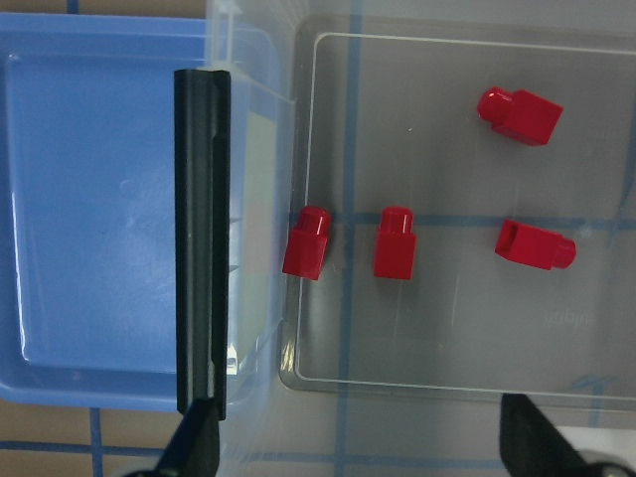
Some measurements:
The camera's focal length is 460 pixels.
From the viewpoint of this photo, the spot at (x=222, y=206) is 0.222m away.
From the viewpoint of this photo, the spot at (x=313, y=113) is 0.386m away.
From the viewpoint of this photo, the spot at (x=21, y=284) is 0.419m away.
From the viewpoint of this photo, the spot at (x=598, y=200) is 0.391m away.
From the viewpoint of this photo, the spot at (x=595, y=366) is 0.415m away.
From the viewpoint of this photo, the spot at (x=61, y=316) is 0.424m away.
